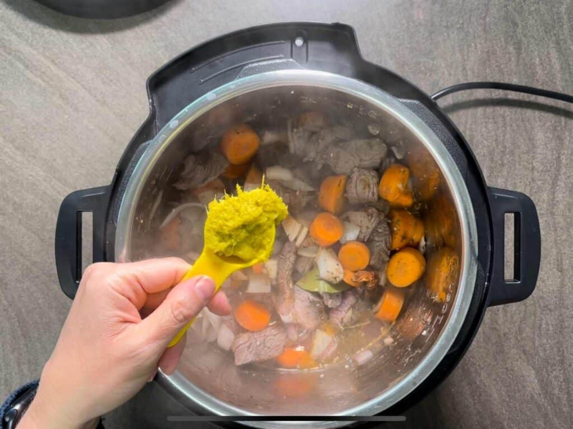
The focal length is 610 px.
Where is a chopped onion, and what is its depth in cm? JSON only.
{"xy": [177, 212], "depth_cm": 43.2}
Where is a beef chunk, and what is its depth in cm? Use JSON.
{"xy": [285, 282], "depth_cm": 44.9}
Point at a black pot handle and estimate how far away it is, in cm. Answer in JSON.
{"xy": [520, 247], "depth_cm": 38.6}
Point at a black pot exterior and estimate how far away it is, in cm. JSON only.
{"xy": [331, 61], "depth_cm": 39.4}
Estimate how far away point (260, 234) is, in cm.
35.0
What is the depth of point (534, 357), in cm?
46.2
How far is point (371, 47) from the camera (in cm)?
46.7
